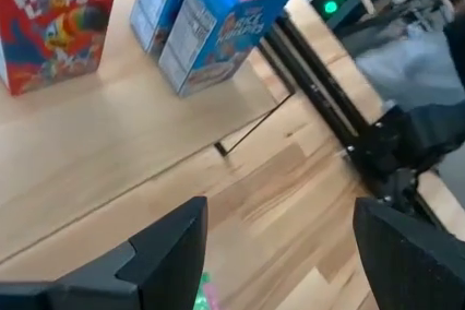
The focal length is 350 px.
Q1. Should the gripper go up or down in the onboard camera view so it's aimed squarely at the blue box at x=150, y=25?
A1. up

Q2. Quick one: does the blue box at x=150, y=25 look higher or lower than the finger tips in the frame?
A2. higher

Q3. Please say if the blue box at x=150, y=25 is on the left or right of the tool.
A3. left

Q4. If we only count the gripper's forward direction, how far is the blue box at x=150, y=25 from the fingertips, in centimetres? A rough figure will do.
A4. 24 cm

